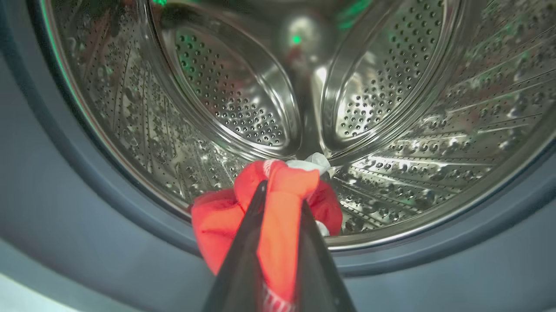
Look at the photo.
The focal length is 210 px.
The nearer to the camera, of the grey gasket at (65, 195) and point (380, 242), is the grey gasket at (65, 195).
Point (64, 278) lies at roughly 10.9 cm from the camera.
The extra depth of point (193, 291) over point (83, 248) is 2.7 cm.
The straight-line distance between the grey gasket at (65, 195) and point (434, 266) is 24.6 cm.
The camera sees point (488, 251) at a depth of 12.2 cm.
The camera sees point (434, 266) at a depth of 14.1 cm.
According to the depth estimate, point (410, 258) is 15.3 cm from the camera.
